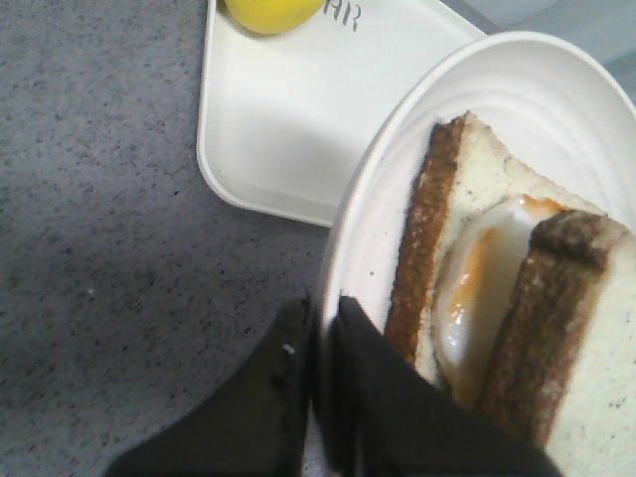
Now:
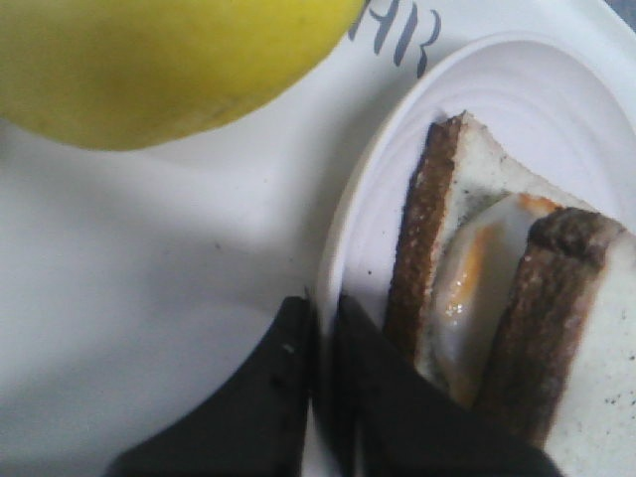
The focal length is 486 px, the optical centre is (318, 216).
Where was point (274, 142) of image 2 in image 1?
[298, 49]
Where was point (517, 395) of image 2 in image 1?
moved
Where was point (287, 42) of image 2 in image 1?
out of view
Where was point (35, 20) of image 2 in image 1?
out of view
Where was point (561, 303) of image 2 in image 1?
moved
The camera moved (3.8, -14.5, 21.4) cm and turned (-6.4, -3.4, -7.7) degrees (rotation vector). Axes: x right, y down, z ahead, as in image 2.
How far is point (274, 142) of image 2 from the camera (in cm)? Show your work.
Match in image 1: (298, 49)
Lens distortion: small
Without the rotation = (298, 49) rotated by (6.4, 3.4, 7.7) degrees = (354, -14)
Parallax in y = -14 - 142 = -156 px
Pixels from centre = -14 - 216 = -230 px
Depth = (focal length * move down - pixels from centre * move ahead) / parallax = (486 * (-14.5) - (-230) * 21.4) / (-156) = (-7047 - (-4922)) / (-156) = -2125 / (-156) = 13.6 cm
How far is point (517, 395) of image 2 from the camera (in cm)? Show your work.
Match in image 1: it moved, so can't triangulate
Estimated depth ≈ 12.0 cm
